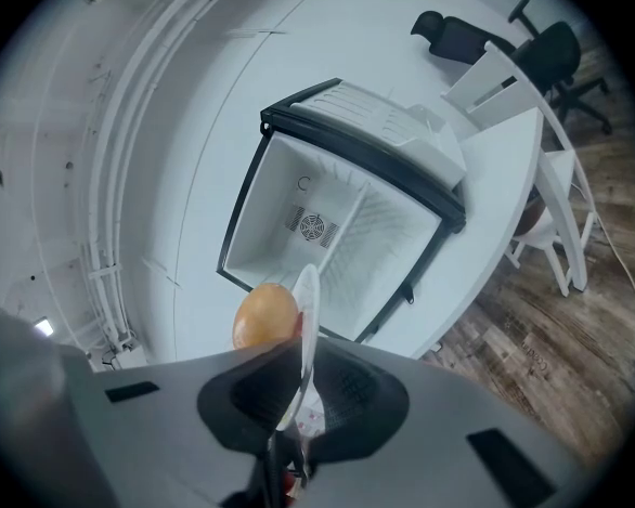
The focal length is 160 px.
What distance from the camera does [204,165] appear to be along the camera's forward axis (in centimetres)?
101.3

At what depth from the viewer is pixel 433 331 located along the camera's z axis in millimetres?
248

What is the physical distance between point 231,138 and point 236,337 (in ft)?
4.393

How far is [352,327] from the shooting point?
437mm

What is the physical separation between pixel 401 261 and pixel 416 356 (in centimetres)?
22.1

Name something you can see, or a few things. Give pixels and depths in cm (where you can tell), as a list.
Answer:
- food (264, 314): 13.6 cm
- plate (306, 296)

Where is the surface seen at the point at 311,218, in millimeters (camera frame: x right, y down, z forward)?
(-20, -122, 549)

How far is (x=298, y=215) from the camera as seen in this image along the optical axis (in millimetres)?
558

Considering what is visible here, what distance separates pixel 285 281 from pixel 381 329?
0.317m

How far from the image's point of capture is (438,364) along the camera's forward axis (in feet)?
2.502

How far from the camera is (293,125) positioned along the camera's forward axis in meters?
0.273

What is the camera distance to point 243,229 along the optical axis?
1.312 ft

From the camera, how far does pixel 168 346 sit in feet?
5.504

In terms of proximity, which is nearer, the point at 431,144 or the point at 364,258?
the point at 431,144

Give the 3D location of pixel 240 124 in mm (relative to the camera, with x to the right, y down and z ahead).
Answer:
(-535, -932, 915)

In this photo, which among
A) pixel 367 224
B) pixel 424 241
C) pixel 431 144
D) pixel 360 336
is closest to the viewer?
pixel 431 144

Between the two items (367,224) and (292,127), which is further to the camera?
(367,224)

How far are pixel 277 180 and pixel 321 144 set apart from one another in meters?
0.180
